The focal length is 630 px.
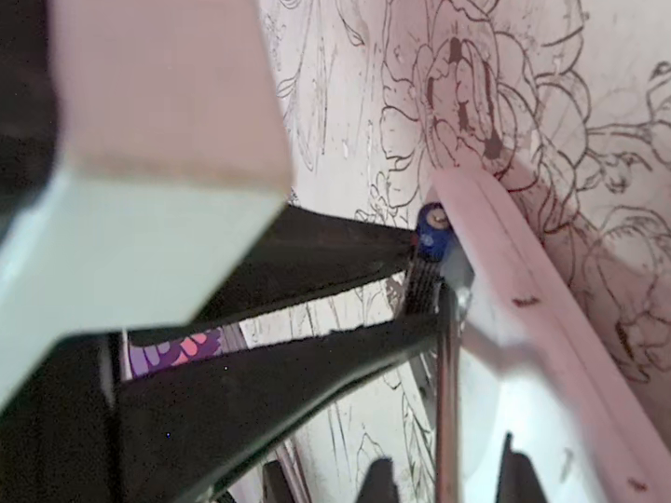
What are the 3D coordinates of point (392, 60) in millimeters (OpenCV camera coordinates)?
(19, -60, 203)

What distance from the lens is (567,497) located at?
0.11 m

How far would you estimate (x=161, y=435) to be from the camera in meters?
0.12

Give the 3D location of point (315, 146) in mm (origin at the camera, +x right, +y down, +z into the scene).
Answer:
(-8, -47, 296)

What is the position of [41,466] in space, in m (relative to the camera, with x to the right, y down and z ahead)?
(-0.043, 0.029, 0.113)

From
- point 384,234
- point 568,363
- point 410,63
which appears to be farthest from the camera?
point 410,63

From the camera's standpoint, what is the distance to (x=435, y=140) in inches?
7.17

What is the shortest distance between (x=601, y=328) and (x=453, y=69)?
7.6cm

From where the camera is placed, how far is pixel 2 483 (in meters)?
0.11

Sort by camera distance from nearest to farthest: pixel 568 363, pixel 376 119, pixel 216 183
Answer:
1. pixel 216 183
2. pixel 568 363
3. pixel 376 119

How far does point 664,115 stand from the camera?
0.324ft

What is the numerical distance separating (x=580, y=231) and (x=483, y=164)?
0.127 ft

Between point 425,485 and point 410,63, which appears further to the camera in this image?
point 425,485

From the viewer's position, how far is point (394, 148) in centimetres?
21.1

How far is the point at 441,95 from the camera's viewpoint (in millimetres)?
173

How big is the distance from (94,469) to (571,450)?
0.08 meters

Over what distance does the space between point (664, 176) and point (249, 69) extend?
78 mm

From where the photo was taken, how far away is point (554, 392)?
0.11 metres

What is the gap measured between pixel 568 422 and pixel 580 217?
0.128ft

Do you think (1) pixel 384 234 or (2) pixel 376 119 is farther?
(2) pixel 376 119

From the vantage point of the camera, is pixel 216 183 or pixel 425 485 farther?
pixel 425 485

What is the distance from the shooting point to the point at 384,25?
0.20 m
